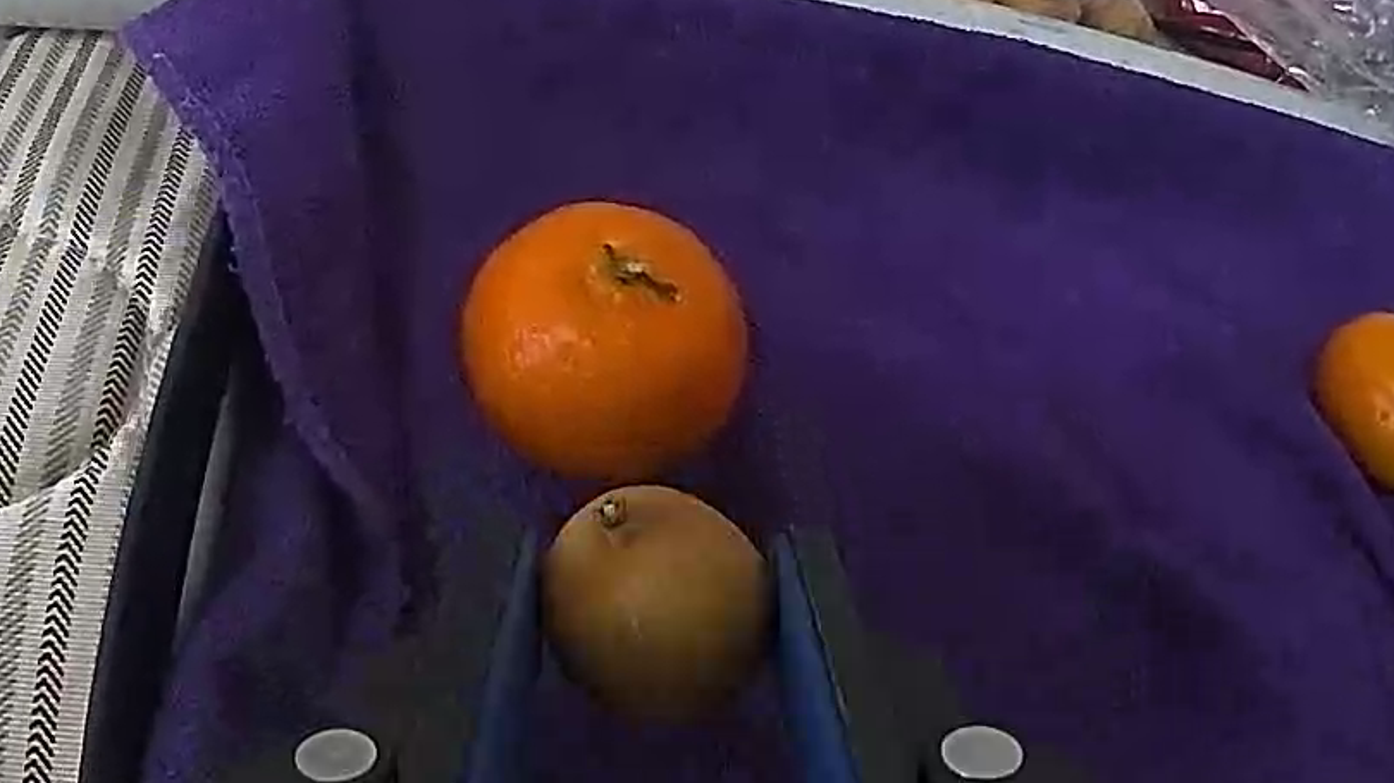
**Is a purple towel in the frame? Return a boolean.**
True

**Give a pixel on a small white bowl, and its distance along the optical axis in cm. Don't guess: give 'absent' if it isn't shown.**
absent

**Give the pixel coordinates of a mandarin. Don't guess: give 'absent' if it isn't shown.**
(606, 339)

